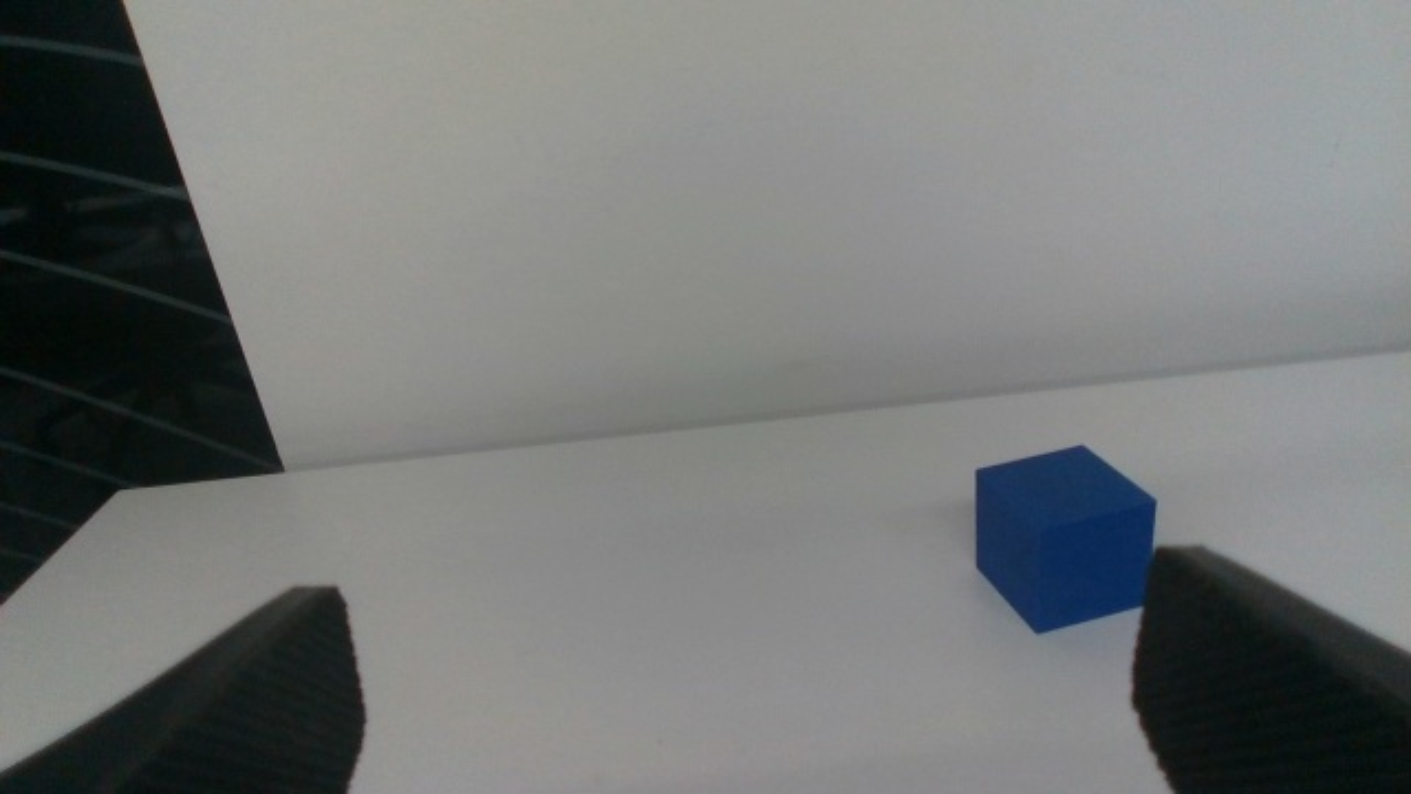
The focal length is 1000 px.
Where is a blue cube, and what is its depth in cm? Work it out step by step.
Location: (1063, 537)
Edges: (977, 558), (1154, 517)
Size in pixels = √((1154 − 977)² + (558 − 517)²) = 182 px
Real size ≈ 7.5 cm
Depth = focal length × real size ÷ size in pixels = 1000 × 7.5 ÷ 182 = 41.2 cm
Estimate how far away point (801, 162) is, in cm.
58.2
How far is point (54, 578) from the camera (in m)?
0.522
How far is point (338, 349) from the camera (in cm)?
61.6
